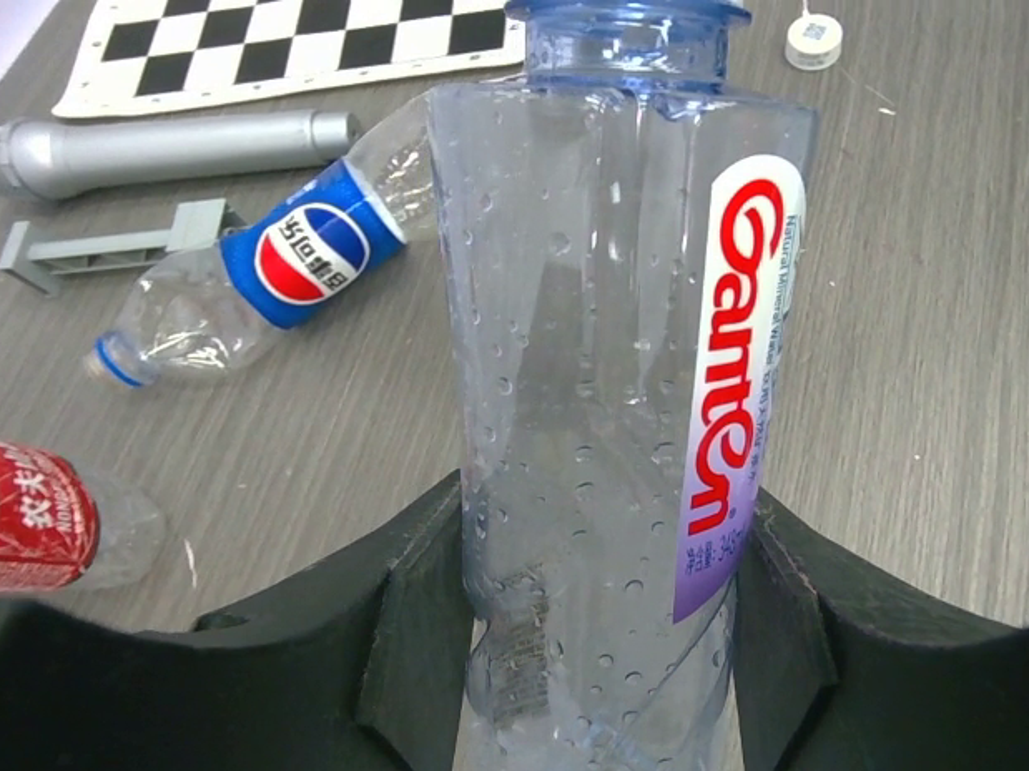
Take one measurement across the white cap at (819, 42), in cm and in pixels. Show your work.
Actual span ≈ 2.9 cm
Endpoints: (787, 42), (841, 42)
Apparent span = 841 - 787 = 54 px
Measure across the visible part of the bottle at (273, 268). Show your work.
Actual span ≈ 5.0 cm
Endpoints: (248, 228), (306, 320)
Apparent span = √((306 - 248)² + (320 - 228)²) = 109 px
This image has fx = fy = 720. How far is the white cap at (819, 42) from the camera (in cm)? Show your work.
Depth = focal length × actual span / apparent span = 720 × 2.9 / 54 = 38.7 cm
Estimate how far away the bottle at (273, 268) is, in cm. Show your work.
Depth = focal length × actual span / apparent span = 720 × 5.0 / 109 = 33.0 cm
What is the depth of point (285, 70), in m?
0.467
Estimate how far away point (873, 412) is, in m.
0.320
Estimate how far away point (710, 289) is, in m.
0.087
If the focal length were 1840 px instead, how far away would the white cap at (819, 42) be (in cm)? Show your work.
Depth = focal length × actual span / apparent span = 1840 × 2.9 / 54 = 98.8 cm
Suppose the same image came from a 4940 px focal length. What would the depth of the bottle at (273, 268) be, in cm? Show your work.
Depth = focal length × actual span / apparent span = 4940 × 5.0 / 109 = 226.6 cm
